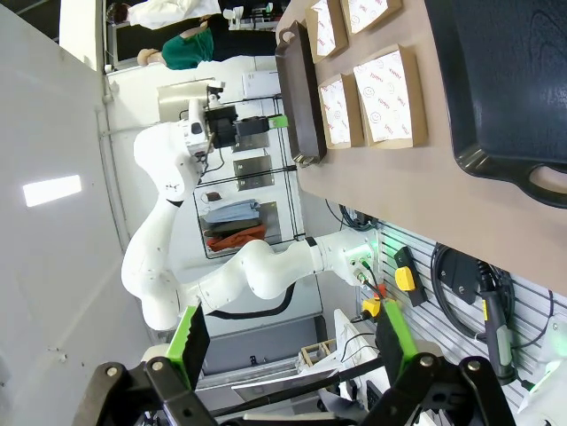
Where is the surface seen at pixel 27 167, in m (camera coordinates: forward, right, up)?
(2.044, -2.156, 0.443)

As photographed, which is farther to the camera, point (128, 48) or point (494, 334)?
point (128, 48)

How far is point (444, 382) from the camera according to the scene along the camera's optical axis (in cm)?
8.3

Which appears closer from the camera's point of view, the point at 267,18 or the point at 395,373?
the point at 395,373

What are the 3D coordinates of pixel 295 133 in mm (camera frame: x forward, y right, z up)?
(1018, 35, 281)

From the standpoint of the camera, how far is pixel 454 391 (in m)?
0.082

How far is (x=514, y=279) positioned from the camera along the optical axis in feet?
1.428

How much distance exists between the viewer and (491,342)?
0.451m

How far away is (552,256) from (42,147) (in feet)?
10.857

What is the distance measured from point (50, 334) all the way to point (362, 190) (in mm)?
2603

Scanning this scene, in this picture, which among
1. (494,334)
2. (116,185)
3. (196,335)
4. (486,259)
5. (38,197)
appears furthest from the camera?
(116,185)

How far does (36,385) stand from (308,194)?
141.50 inches

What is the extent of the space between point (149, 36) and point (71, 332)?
159.79 inches

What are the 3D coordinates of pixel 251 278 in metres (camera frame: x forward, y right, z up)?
(0.899, -0.095, -0.164)

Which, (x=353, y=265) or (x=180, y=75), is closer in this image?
(x=353, y=265)

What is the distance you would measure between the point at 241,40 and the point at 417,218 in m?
2.721

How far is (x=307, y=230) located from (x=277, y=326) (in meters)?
1.461

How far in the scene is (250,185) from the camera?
14.384 ft

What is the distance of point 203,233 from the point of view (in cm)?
422.7

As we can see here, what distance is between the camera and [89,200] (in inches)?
125.20

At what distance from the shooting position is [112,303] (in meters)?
3.289

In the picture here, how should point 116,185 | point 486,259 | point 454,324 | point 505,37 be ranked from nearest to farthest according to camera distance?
point 505,37 < point 486,259 < point 454,324 < point 116,185

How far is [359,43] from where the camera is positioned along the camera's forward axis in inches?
20.08
